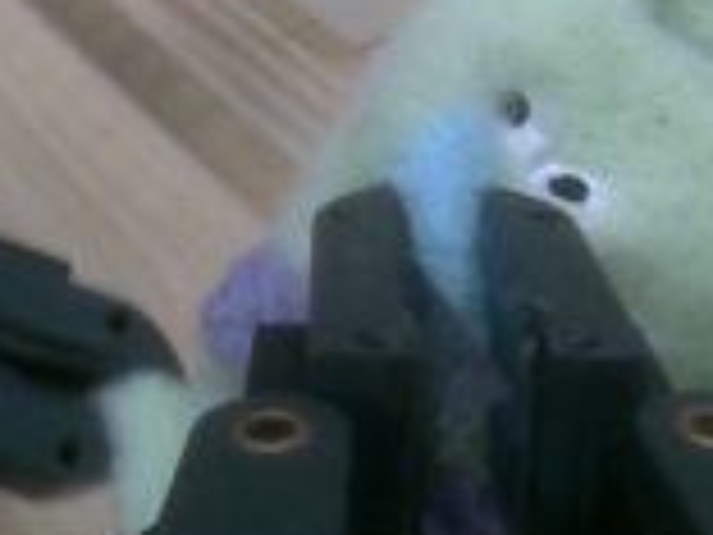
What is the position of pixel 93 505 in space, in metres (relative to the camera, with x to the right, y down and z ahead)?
(-0.047, 0.042, 0.180)

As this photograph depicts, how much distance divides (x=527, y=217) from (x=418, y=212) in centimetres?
1.0

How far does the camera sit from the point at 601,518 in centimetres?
7.5

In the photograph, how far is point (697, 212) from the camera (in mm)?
95

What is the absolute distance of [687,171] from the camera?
3.76 inches

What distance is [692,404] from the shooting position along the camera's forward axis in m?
0.072

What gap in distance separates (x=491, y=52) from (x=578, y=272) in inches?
1.11

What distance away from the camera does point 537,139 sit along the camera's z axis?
0.098m

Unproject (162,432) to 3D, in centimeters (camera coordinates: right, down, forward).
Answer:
(-2.1, 1.8, 11.0)

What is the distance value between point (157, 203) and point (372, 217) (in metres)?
0.126

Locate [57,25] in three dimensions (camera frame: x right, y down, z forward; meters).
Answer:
(-0.075, -0.061, 0.244)

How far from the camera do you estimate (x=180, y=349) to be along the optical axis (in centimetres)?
19.1

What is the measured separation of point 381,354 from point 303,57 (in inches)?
6.15

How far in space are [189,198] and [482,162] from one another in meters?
0.122

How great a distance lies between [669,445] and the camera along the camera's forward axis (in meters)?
0.067

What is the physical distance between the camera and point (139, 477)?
0.112 metres

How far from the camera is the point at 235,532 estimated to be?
5.9 cm
